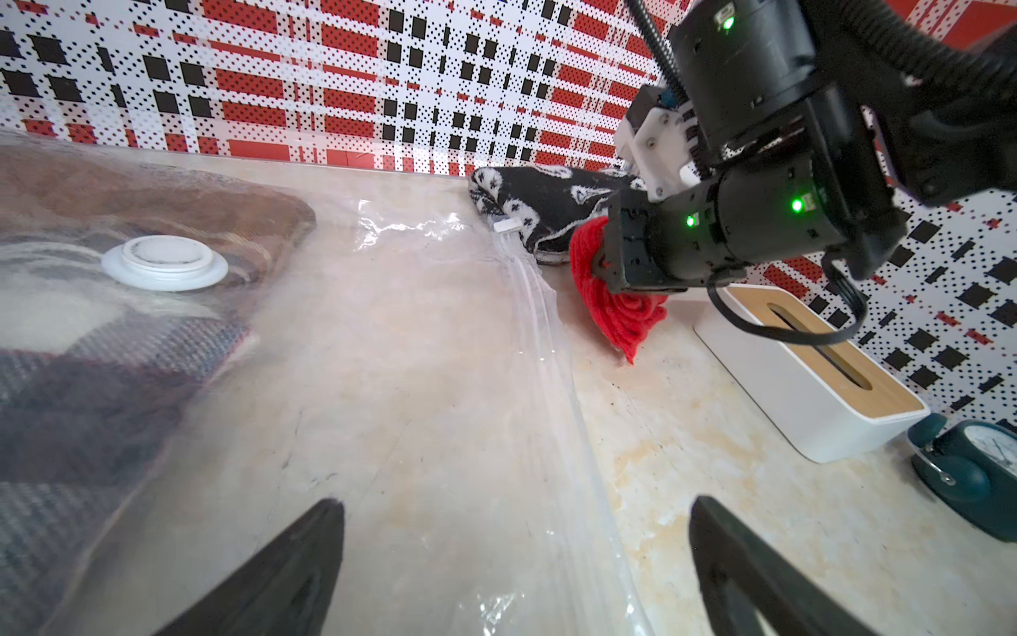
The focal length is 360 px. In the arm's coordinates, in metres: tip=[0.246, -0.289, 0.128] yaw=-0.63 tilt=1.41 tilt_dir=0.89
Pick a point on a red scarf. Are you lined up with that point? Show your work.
Red scarf: at (623, 314)
Going straight down, the gripper lands: below the picture
Gap right in the picture ≈ 0.124 m
Gap up in the picture ≈ 0.214 m
Picture right, in the arm's axes = (cos(yaw), sin(yaw)) = (cos(-0.63), sin(-0.63)) = (0.808, -0.589)
Picture up, in the arm's axes = (-sin(yaw), cos(yaw)) = (0.589, 0.808)
Move = gap right × picture right + gap up × picture up = 0.124 × (0.808, -0.589) + 0.214 × (0.589, 0.808) = (0.226, 0.100) m
Goal = tip + move = (0.246, -0.289) + (0.226, 0.100) = (0.472, -0.189) m
Distance to move = √(0.226² + 0.100²) = 0.247 m
Lined up (within 0.02 m)? 0.247 ≥ 0.02, so no
